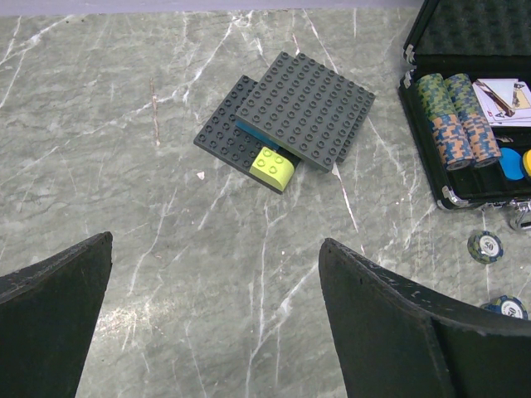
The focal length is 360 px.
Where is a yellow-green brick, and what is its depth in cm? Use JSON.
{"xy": [272, 169], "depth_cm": 42.6}
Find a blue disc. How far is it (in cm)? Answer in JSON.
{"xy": [509, 162], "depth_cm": 50.1}
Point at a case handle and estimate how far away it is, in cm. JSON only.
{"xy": [523, 206], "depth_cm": 45.5}
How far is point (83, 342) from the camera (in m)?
0.121
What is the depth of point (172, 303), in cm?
38.4
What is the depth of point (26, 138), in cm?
42.8
